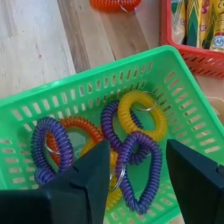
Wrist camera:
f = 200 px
Along the gripper's forward direction, how far do the fingertips have left to the green basket at column 106, row 124? No need to be exact. Tell me briefly. Roughly 6 centimetres ahead of the tips.
Which side would I find the green basket at column 106, row 124 on relative to my fingers, left or right? Tell me briefly. Left, that's it.
